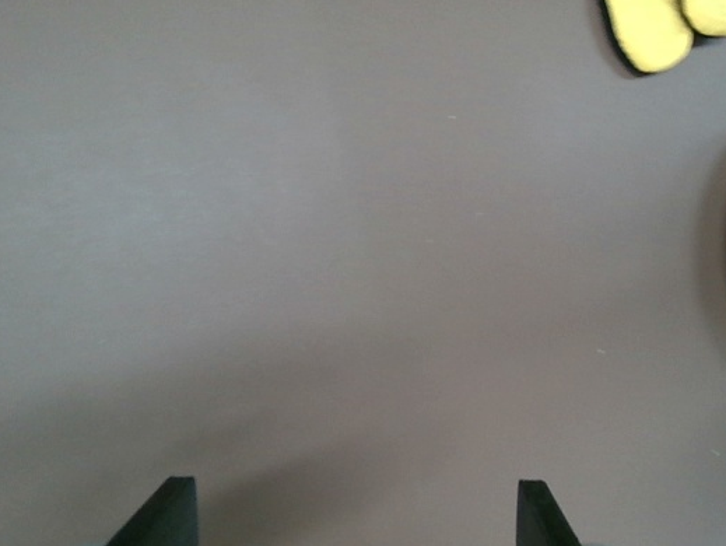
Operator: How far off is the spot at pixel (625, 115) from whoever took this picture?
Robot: about 463 millimetres
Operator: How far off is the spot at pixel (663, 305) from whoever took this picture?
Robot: about 475 millimetres
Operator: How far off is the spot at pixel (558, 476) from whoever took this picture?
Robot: about 431 millimetres
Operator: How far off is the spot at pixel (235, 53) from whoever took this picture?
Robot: about 350 millimetres
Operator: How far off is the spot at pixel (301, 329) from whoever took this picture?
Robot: about 358 millimetres
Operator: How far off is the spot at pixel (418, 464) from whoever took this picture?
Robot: about 386 millimetres
